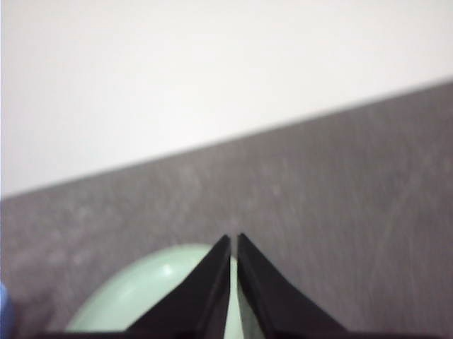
**Question:** How far does the green plate at column 145, row 292 sit from the gripper fingertips? A rough figure will do. Write numbers in words.
**Answer:** twelve inches

